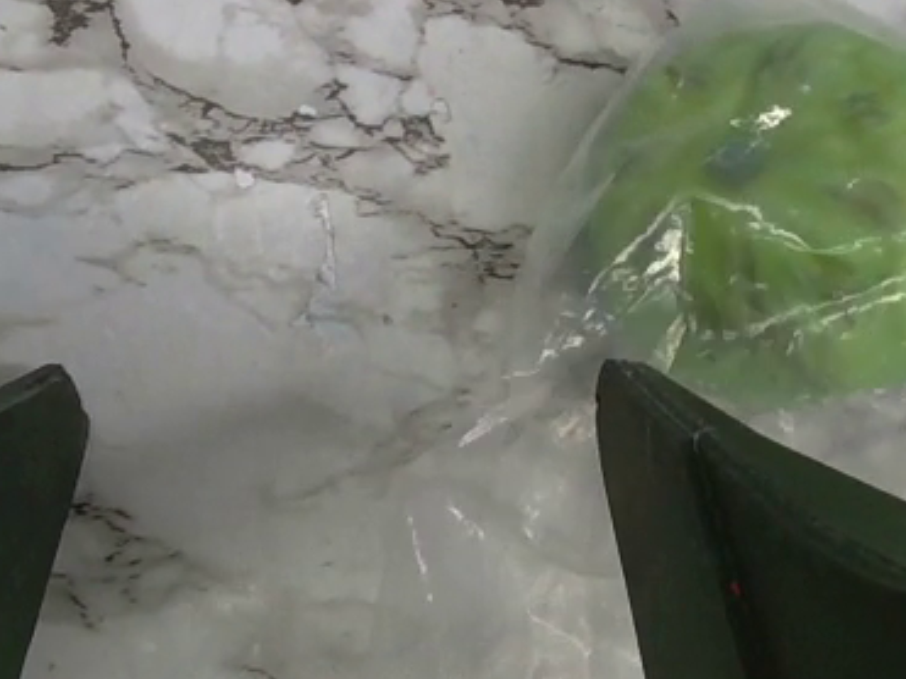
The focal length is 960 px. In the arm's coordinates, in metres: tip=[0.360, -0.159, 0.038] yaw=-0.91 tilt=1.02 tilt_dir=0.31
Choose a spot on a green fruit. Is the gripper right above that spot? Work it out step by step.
Green fruit: at (799, 238)
Where the gripper would land: (276, 375)
Gap right in the image ≈ 0.066 m
Gap up in the image ≈ 0.022 m
Image right, in the arm's axes = (cos(yaw), sin(yaw)) = (cos(-0.91), sin(-0.91)) = (0.614, -0.790)
Image up, in the arm's axes = (-sin(yaw), cos(yaw)) = (0.790, 0.614)
Move = gap right * image right + gap up * image up = 0.066 * (0.614, -0.790) + 0.022 * (0.790, 0.614) = (0.058, -0.039) m
New position = tip + move = (0.360, -0.159) + (0.058, -0.039) = (0.418, -0.198) m
Distance to move = sqrt(0.058^2 + (-0.039)^2) = 0.070 m
Lined up (within 0.02 m)? 0.070 >= 0.02, so no
